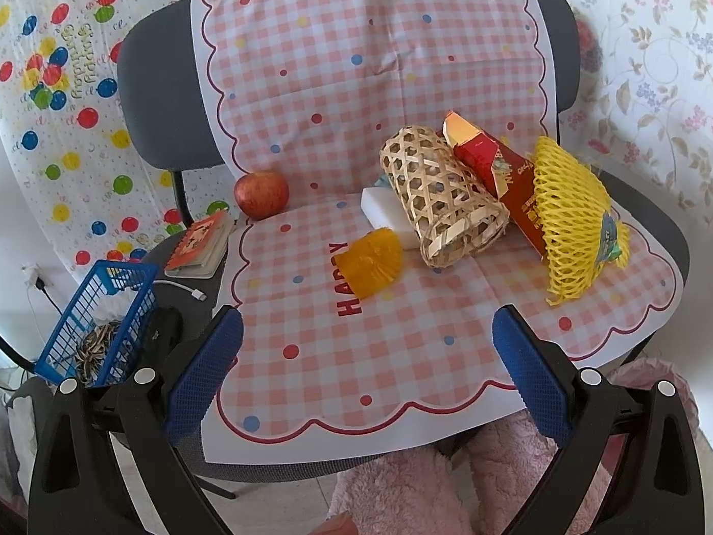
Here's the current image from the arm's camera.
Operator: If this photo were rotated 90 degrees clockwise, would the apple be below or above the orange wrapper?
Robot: above
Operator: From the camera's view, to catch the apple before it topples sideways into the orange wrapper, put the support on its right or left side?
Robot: right
